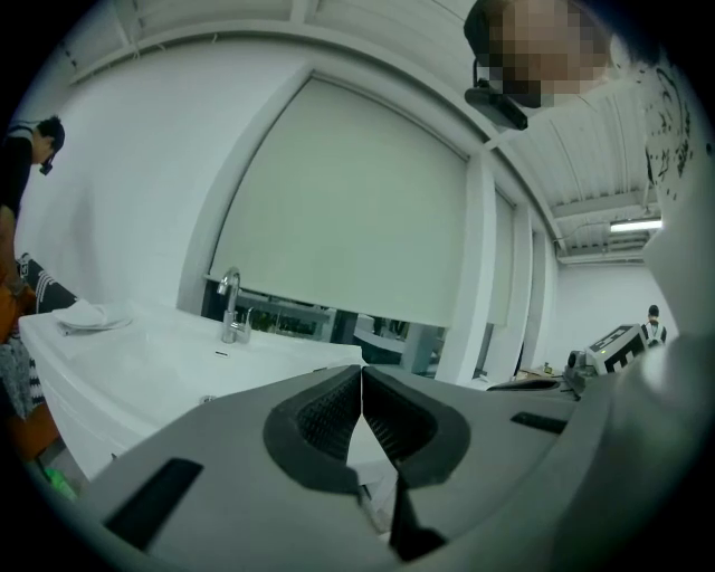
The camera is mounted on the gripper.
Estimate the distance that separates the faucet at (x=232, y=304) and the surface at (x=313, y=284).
Close to 15.7 inches.
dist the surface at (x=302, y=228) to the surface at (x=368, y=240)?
About 14.1 inches apart.
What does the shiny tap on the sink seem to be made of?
Chrome-plated metal
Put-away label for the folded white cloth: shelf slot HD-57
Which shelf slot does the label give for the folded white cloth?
The label gives shelf slot HD-57.
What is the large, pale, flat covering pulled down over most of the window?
A roller blind
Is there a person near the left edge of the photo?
Yes, a person with dark hair is standing near the left edge.
